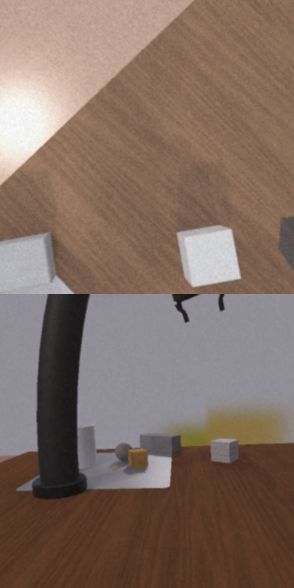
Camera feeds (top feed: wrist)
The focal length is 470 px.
Q1. Verify: the surface at (x=6, y=246) has smaller depth from the camera than the surface at (x=288, y=0).
(1) No
(2) Yes
A1. 2

Q2. What's the distance to the surface at (x=219, y=258) from the camera position?
(1) 22 cm
(2) 169 cm
(3) 86 cm
(4) 44 cm
A2. 4

Q3. The cube at (x=208, y=255) — depth?
(1) 25 cm
(2) 78 cm
(3) 44 cm
A3. 3

Q4. Of the surface at (x=20, y=88) and the surface at (x=141, y=261), which is a longer way from the camera?
(1) the surface at (x=141, y=261)
(2) the surface at (x=20, y=88)
A4. 2

Q5. I'm wondering how far the surface at (x=189, y=269) is from the cube at (x=208, y=255).
(1) 2 cm
(2) 1 cm
A5. 1

